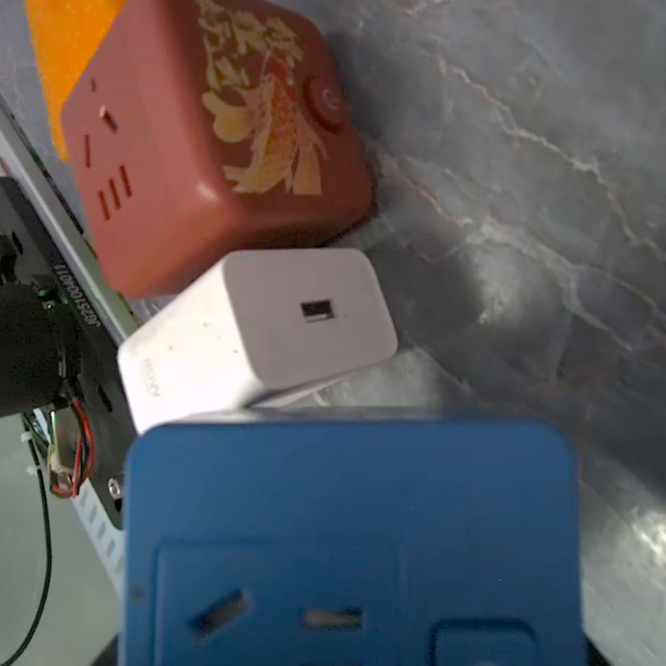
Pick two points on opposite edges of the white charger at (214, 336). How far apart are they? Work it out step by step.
True size: about 7.5 cm
Edges: (117, 357), (384, 301)
Apparent size = sqrt((384 - 117)^2 + (357 - 301)^2) = 273 px
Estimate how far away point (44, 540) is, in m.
0.362
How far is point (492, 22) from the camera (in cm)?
12.0
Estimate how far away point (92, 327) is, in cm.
26.5
